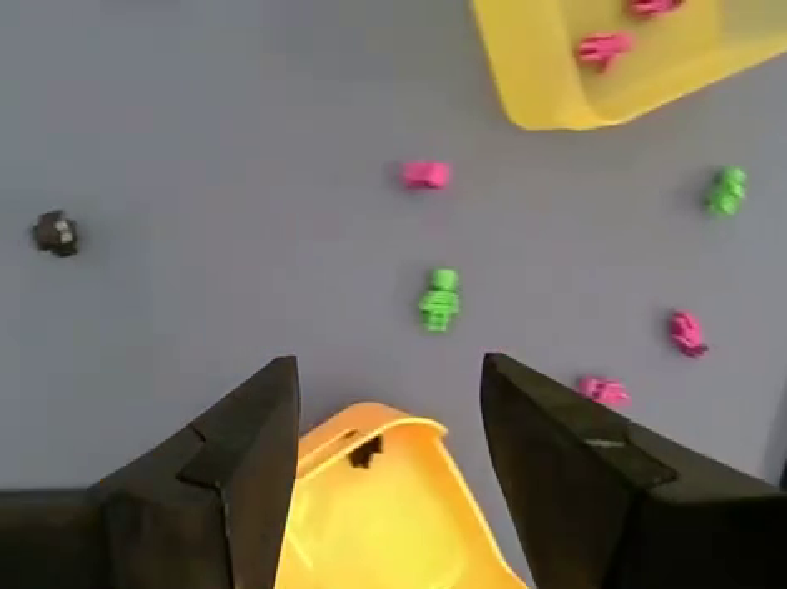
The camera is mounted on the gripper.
* **depth order the yellow-orange bowl located at 380,524 vs the black trinket located at 57,233 - farther:** the yellow-orange bowl
* **the black trinket located at 57,233 grasp width:** 18 mm
* **lens-to-green trinket located at 440,300 distance:** 295 mm
